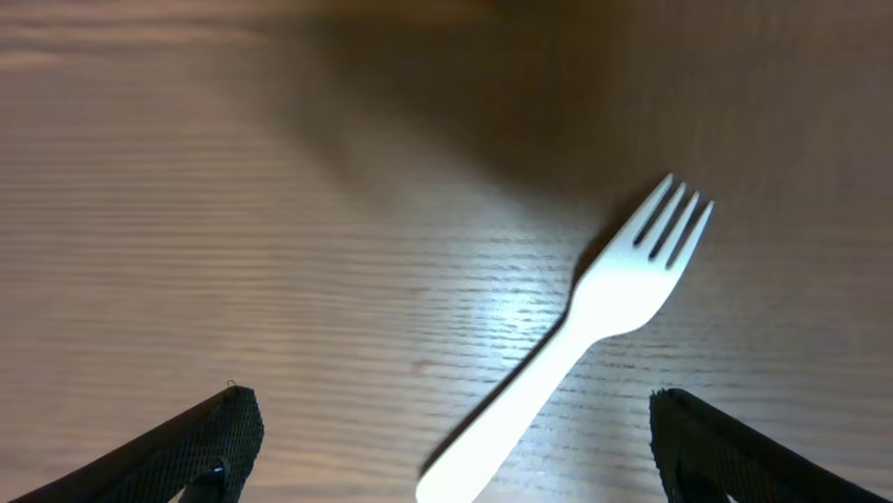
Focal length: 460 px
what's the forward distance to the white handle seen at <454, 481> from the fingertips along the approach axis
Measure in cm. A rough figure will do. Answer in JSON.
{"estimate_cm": 6}

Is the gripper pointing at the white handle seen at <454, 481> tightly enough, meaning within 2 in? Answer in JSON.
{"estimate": false}

